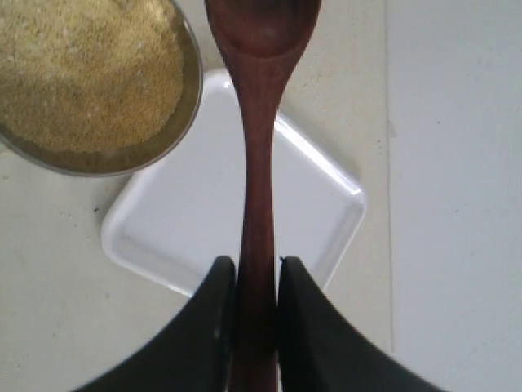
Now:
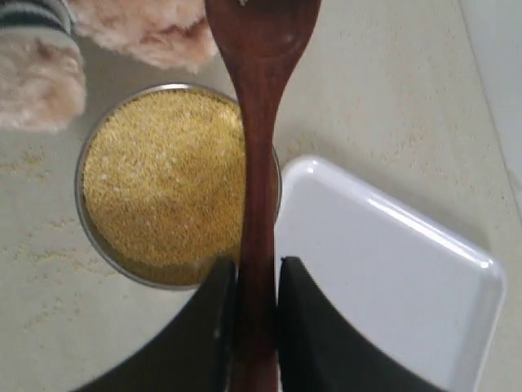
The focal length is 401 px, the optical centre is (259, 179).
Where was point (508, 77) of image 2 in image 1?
[411, 34]
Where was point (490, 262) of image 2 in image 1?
[358, 191]
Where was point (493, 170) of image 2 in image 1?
[378, 116]
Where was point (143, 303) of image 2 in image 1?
[29, 189]
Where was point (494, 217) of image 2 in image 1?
[369, 157]
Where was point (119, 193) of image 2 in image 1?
[13, 63]
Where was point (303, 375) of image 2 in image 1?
on the gripper
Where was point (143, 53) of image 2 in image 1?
out of view
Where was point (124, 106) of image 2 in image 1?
out of view
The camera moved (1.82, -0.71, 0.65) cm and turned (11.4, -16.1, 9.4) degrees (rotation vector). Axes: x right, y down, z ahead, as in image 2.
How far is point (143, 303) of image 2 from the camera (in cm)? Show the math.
In image 1: (29, 189)
Lens distortion: small
With the camera's turn undone = (29, 189) rotated by (-11.4, 16.1, -9.4) degrees = (167, 291)
Parallax in x = 167 − 143 = 24 px
Pixels from centre = 167 − 259 = -92 px
Depth = (focal length × move right − pixels from centre × move ahead) ÷ parallax = (401 × 1.82 − (-92) × 0.65) ÷ 24 = (729.82 − (-59.8)) ÷ 24 = 789.62 ÷ 24 = 32.9 cm
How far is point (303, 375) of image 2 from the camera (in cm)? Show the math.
In image 1: it moves with the camera, so can't triangulate
Estimated depth ≈ 7.4 cm
